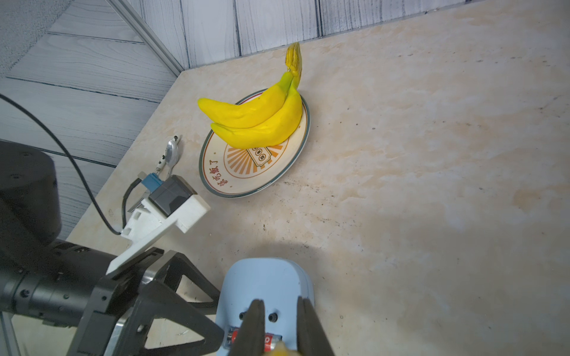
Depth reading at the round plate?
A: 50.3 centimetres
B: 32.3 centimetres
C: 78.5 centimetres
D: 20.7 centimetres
B
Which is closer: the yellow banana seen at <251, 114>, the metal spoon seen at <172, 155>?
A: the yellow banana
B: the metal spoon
A
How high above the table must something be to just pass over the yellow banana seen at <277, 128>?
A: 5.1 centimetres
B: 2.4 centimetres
A
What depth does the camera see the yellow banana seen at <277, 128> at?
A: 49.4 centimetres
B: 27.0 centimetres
B
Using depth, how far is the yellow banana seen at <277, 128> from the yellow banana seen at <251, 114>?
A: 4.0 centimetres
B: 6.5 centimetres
A
